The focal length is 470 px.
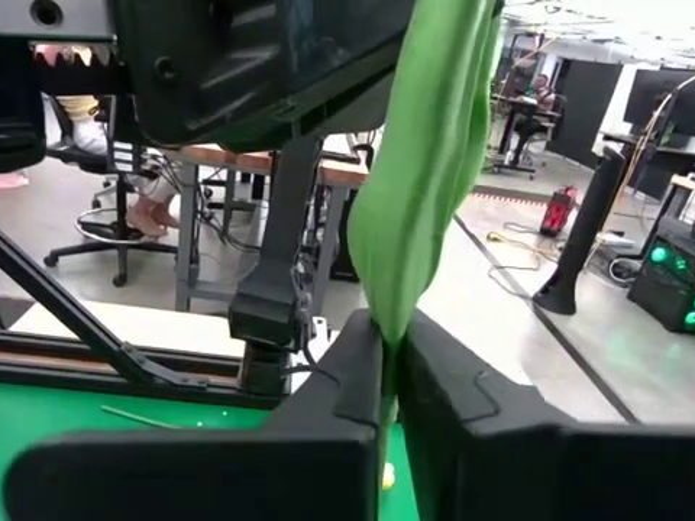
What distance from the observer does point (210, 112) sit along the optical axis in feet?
0.360

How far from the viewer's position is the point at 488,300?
2854 mm

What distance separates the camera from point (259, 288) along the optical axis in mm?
515

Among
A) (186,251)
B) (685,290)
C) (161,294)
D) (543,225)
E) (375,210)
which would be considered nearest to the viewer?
(375,210)

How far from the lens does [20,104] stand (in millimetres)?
112

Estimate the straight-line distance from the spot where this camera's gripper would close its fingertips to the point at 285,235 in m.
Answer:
0.416

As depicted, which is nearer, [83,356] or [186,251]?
[83,356]

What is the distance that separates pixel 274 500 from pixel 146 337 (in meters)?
0.662

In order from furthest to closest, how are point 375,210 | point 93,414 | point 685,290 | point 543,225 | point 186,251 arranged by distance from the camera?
1. point 543,225
2. point 685,290
3. point 186,251
4. point 93,414
5. point 375,210

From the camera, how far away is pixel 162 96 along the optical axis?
10.7 cm

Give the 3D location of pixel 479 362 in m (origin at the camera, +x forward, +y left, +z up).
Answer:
(0.078, -0.022, -0.017)

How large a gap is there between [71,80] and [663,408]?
8.557 ft

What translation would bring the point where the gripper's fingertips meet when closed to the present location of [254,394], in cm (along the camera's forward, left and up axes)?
(45.1, 12.0, -14.4)

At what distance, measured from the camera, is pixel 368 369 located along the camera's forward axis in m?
0.075

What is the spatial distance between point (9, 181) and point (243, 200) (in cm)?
167.7

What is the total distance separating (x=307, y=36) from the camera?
0.091 meters

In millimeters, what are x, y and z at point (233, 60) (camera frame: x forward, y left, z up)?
(105, 26, 46)

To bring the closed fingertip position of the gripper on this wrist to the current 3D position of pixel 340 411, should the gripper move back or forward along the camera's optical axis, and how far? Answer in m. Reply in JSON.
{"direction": "back", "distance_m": 0.048}

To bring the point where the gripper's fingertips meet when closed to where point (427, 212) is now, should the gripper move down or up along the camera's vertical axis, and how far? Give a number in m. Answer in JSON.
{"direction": "up", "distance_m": 0.027}

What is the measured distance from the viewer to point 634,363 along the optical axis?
2.462 m

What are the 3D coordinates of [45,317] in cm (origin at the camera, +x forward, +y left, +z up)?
(63.1, 41.7, -7.9)

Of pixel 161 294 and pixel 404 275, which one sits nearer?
pixel 404 275

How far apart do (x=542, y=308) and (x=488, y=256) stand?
0.749 m

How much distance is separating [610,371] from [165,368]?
2393 millimetres

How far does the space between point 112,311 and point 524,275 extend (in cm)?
300.8

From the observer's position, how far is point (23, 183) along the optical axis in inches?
126.12
